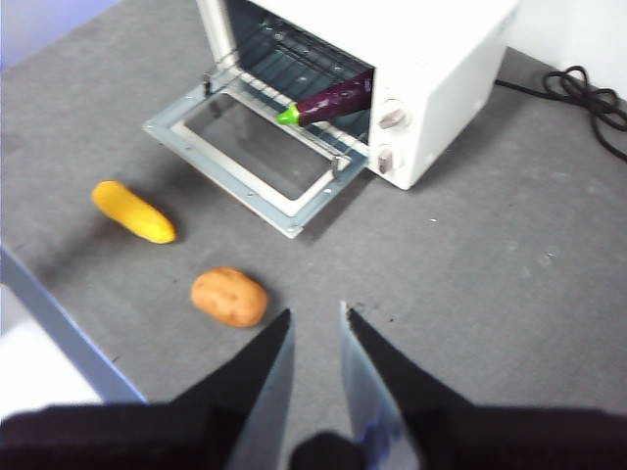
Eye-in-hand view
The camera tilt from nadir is 28 deg.
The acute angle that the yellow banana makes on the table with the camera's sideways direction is 38 deg.
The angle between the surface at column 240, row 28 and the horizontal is 86 deg.
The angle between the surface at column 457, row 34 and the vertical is 88 deg.
